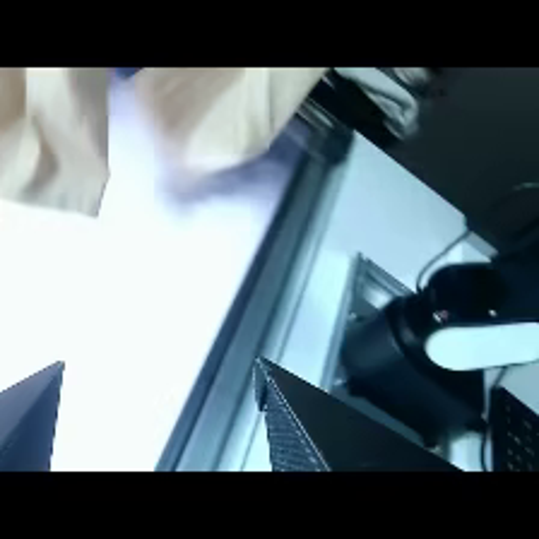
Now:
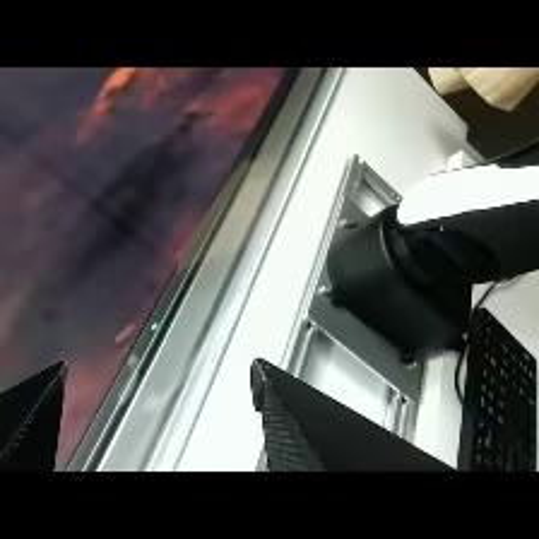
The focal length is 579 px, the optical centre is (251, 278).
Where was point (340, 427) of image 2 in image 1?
on the gripper
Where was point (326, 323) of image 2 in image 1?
hidden
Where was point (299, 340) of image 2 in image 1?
hidden
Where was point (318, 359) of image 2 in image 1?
hidden
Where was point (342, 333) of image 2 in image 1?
hidden
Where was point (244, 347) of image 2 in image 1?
hidden
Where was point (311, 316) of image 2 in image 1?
hidden
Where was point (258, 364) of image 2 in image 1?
on the gripper
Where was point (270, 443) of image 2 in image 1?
on the gripper
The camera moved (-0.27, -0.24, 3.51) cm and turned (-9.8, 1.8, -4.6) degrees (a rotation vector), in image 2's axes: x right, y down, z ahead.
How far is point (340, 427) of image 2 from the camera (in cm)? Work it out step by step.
In image 1: it moves with the camera, so can't triangulate
Depth by eye: about 11.7 cm
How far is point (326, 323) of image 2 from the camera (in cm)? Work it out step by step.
In image 1: hidden, so can't triangulate
Depth by eye: about 51.0 cm
